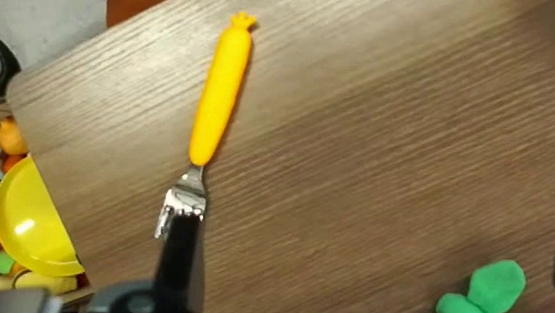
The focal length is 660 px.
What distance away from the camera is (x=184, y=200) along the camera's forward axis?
41.6cm

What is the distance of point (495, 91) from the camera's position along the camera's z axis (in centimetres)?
41.3

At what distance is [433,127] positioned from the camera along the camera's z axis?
41.6 centimetres

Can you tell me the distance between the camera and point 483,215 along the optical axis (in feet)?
1.358

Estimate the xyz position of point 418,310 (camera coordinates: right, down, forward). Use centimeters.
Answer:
(9.0, 9.8, 41.7)

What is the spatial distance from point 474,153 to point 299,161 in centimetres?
11.0

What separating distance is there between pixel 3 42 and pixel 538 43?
1.017m

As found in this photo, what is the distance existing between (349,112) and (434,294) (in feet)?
0.420

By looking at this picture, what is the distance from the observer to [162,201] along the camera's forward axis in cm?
42.6

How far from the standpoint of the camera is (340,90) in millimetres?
418

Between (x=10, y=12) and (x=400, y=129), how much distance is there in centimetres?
99.0

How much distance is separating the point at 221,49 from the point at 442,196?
16.8 cm

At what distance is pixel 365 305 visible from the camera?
1.370 feet

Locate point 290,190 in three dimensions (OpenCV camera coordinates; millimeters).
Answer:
(8, 22, 421)

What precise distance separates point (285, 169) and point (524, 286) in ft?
0.549

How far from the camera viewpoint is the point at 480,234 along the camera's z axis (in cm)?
41.4

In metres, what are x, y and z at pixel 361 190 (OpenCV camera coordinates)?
(0.054, 0.022, 0.418)

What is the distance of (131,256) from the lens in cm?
42.7
